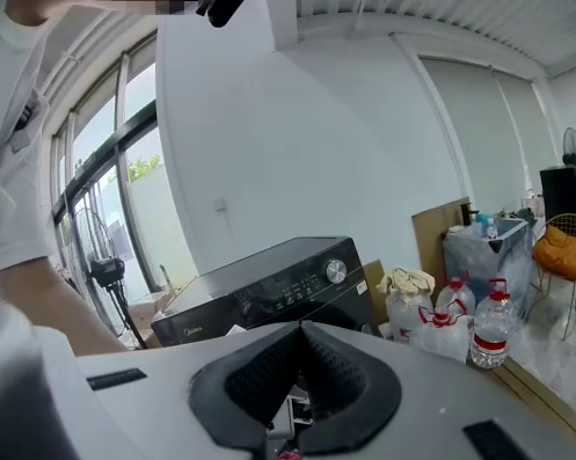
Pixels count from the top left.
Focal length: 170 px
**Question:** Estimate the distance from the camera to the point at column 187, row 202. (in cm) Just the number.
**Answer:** 130.9

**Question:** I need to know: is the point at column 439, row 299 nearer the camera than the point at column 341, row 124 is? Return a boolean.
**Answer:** True

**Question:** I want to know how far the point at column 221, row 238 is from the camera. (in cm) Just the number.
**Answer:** 131.2

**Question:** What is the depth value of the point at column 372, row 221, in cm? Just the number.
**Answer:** 118.8

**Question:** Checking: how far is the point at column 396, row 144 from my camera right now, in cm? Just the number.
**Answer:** 111.2

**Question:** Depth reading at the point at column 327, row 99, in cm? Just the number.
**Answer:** 112.5

